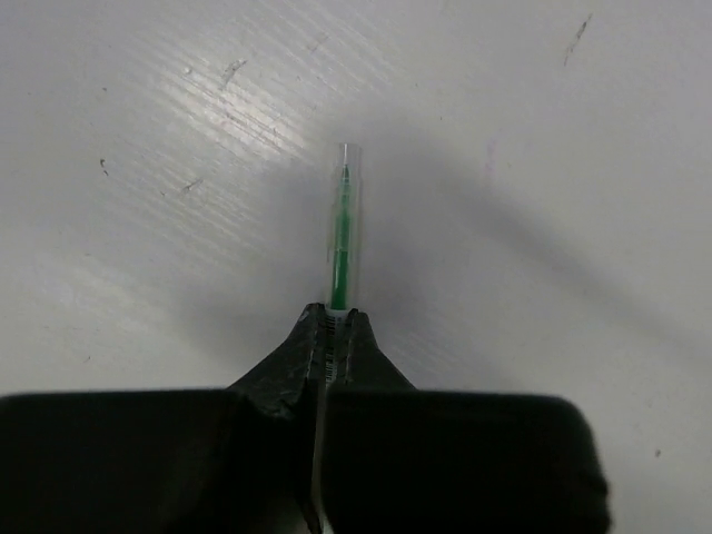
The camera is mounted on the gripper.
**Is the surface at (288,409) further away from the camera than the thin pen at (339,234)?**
No

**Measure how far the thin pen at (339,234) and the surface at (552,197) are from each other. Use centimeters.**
7.4 centimeters

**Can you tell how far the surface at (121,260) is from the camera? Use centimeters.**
14.2 centimeters

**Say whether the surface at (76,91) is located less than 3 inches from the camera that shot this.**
No

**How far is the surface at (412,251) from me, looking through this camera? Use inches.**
5.8 inches

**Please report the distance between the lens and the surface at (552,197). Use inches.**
5.8 inches

